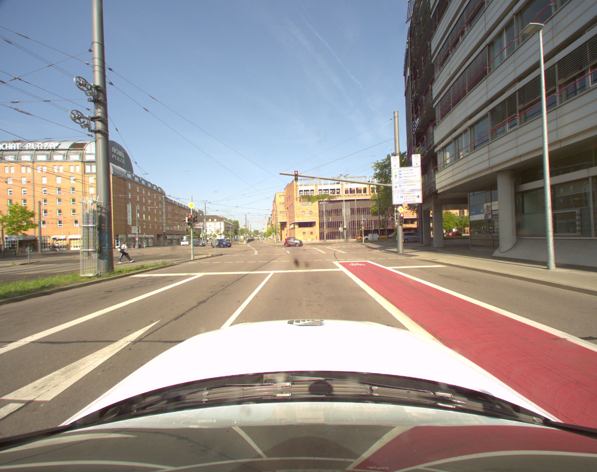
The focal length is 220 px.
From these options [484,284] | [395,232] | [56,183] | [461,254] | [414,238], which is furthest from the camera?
[56,183]

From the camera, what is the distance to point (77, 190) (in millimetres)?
57189

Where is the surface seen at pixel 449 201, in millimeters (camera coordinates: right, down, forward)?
(13178, -2987, 20115)

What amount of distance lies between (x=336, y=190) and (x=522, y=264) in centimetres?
6455

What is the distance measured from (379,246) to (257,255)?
17779mm

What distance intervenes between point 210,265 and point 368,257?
10298 millimetres

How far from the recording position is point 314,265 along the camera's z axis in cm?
1126

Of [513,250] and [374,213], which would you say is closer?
[513,250]

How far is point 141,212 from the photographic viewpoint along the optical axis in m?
71.8

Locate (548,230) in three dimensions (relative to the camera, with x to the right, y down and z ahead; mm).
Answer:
(10465, -168, 9515)

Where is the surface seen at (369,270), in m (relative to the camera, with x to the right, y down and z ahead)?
(2.90, 1.52, 9.68)

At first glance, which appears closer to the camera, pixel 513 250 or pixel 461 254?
pixel 513 250

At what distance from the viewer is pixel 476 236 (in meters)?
15.7

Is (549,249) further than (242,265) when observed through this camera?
No

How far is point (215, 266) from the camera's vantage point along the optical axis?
457 inches

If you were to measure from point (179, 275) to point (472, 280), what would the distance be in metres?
10.5

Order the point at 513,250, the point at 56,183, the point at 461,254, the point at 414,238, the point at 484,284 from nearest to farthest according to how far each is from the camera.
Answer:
the point at 484,284 → the point at 513,250 → the point at 461,254 → the point at 414,238 → the point at 56,183

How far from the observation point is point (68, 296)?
5.90 metres

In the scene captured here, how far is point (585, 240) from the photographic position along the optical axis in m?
8.10

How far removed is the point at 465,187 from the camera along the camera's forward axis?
47.7ft

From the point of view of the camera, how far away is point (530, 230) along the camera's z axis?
420 inches

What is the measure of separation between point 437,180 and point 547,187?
8.58 meters

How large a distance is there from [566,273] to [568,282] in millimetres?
1600
